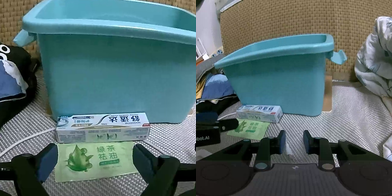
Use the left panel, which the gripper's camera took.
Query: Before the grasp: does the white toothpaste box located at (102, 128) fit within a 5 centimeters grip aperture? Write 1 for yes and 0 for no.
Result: 1
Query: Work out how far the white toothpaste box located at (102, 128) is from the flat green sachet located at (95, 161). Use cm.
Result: 4 centimeters.
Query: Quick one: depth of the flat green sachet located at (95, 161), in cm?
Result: 22 centimeters.
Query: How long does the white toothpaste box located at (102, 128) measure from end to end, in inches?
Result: 5 inches.
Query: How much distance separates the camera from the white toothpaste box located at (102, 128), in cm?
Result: 23 centimeters.
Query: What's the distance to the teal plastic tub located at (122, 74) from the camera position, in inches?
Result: 8 inches.
